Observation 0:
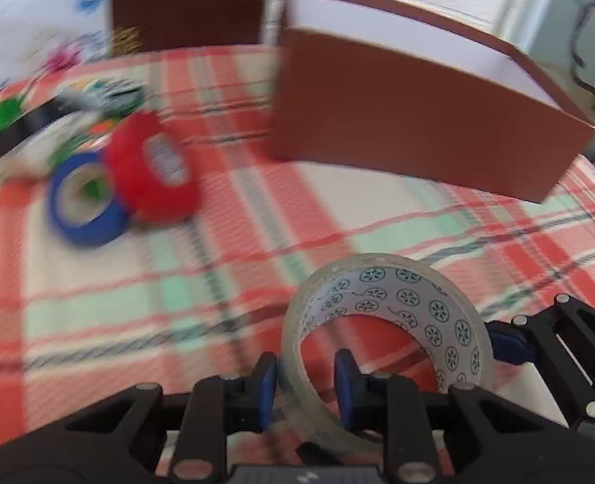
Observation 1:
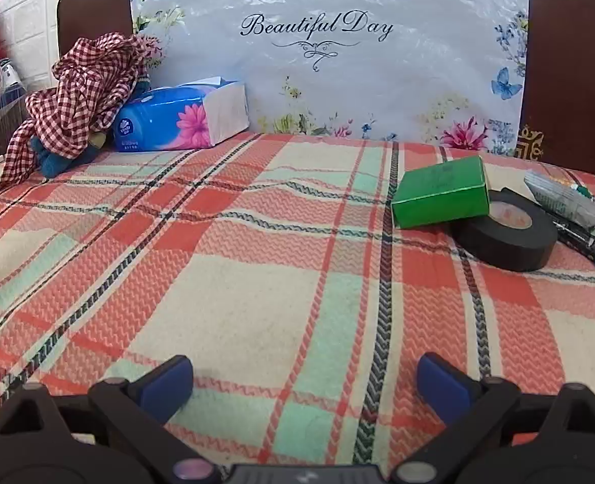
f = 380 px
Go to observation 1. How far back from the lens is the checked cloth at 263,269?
about 204 mm
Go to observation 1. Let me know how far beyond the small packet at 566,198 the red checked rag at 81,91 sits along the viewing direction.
about 109 mm
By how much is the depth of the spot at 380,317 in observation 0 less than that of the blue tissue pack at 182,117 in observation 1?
165 mm
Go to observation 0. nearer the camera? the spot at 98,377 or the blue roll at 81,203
the spot at 98,377
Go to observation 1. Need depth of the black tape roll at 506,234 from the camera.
about 206 mm
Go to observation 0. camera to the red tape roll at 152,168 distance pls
about 198 mm
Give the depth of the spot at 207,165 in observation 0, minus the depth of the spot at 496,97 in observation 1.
-93 mm
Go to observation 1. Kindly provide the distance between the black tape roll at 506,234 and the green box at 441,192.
about 49 mm
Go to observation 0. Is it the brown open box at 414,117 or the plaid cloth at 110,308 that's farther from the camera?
the brown open box
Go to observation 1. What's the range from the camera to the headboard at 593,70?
about 306 mm
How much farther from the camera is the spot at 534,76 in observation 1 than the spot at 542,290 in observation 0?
101 mm
